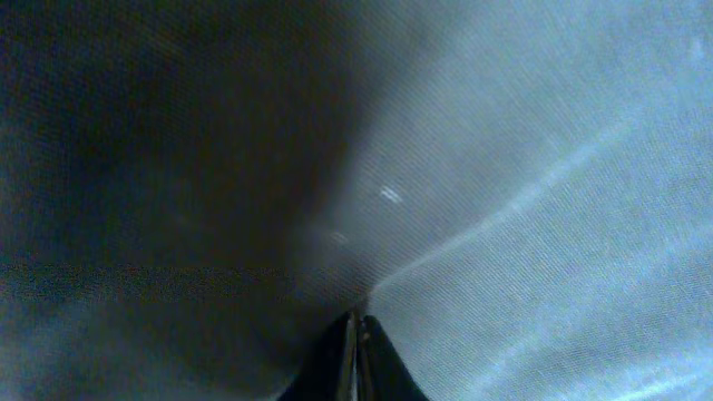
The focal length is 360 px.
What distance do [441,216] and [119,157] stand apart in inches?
3.08

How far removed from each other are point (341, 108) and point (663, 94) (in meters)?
0.083

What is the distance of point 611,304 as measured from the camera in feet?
0.418

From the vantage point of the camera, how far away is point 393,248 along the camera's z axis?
0.327 feet

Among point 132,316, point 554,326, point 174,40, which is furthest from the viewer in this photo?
point 554,326

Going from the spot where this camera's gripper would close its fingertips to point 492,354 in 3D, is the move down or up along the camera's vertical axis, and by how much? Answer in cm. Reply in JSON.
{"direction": "down", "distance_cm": 2.0}

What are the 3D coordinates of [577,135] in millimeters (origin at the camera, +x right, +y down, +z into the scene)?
(57, -17, 93)

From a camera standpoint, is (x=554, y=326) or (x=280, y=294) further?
(x=554, y=326)

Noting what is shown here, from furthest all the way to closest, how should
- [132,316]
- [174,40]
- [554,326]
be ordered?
1. [554,326]
2. [132,316]
3. [174,40]

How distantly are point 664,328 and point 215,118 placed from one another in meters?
0.174

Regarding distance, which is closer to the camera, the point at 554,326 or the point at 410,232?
the point at 410,232

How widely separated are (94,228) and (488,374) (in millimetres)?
132

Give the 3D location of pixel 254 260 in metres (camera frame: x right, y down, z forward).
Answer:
(-0.027, 0.015, 0.093)

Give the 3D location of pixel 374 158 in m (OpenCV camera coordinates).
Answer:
(0.004, -0.010, 0.088)

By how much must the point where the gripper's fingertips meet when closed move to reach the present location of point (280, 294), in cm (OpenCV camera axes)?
(-2.0, -0.8, 0.4)

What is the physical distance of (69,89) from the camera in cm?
7.0

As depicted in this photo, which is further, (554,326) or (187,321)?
(554,326)

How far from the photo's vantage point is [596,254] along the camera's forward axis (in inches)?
4.53

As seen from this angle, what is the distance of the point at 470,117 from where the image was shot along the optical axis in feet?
0.285

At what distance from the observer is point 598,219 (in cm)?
10.8

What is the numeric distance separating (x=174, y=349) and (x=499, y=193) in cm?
9.9

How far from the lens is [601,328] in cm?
13.2

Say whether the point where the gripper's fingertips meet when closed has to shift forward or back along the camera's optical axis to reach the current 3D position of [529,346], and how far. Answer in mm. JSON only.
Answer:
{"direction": "forward", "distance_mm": 34}

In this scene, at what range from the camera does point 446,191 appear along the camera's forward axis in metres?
0.095

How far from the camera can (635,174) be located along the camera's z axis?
10.2 centimetres

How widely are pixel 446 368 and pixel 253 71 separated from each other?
0.111 meters

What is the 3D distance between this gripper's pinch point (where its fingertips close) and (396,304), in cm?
1.8
